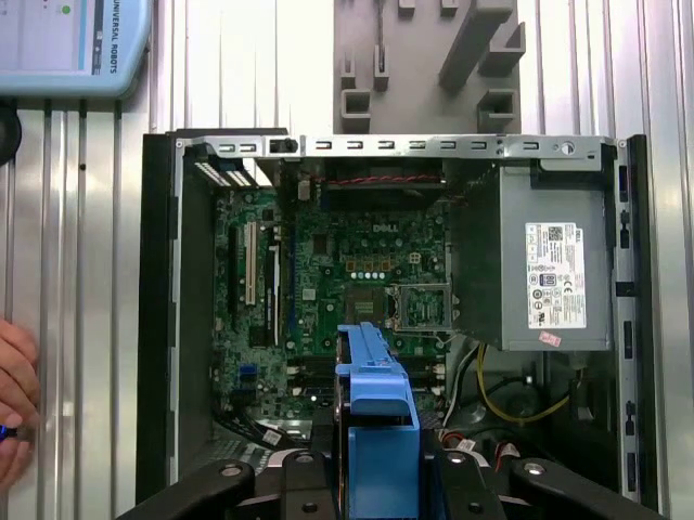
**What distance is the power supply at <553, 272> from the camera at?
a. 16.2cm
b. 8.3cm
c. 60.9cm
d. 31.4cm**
d

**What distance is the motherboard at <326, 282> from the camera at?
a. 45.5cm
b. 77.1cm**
a

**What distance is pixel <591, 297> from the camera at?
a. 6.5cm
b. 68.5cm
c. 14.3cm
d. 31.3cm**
d

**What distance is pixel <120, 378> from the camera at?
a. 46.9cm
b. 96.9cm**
a

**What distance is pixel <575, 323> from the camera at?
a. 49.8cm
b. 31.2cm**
b

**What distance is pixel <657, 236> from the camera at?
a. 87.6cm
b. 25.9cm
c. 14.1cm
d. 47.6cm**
d

